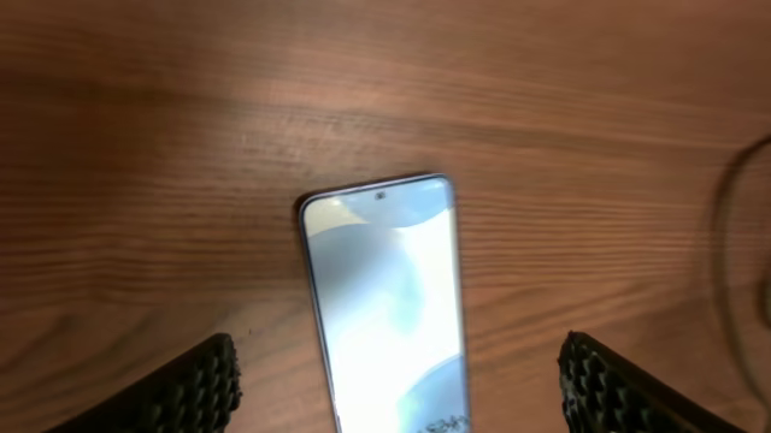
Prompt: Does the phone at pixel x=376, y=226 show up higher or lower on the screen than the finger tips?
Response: higher

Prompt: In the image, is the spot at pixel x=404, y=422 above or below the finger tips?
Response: below

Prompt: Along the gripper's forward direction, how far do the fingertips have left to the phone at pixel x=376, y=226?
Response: 8.9 cm

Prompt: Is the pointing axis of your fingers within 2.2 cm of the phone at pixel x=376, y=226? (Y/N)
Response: Y

